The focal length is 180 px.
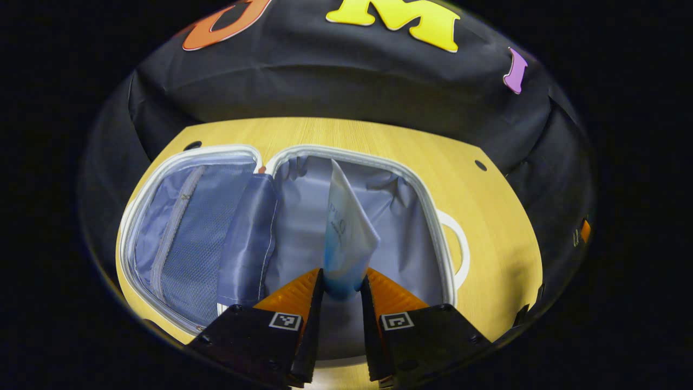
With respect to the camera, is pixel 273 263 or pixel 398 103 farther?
pixel 398 103

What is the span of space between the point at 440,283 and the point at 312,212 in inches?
7.34

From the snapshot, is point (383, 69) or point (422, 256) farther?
point (383, 69)

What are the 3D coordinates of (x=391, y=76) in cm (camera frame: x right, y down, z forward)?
(11.3, -33.5, 31.1)

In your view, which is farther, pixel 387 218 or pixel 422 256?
pixel 387 218

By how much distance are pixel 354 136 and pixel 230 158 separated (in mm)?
288

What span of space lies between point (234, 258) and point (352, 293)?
0.331ft

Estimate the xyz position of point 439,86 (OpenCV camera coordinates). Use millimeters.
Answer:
(258, -344, 321)

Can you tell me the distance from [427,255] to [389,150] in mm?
285

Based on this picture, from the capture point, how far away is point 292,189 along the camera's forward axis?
0.230 meters

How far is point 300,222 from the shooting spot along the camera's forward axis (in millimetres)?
208

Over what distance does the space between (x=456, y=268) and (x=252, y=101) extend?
60.5cm

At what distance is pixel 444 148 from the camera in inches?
17.40

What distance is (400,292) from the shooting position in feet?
0.302

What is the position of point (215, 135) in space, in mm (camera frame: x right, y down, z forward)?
(-338, -182, 321)

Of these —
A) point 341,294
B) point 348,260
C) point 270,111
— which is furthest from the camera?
point 270,111

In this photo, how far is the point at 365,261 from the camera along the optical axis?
3.53 inches

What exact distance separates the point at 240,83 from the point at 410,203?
1.611 ft

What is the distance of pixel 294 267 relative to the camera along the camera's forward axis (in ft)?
0.556

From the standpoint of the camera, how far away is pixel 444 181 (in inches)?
13.46

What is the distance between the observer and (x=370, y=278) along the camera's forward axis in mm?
116

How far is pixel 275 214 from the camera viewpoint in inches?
7.15

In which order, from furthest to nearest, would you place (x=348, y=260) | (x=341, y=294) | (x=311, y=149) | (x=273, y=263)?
(x=311, y=149)
(x=273, y=263)
(x=341, y=294)
(x=348, y=260)
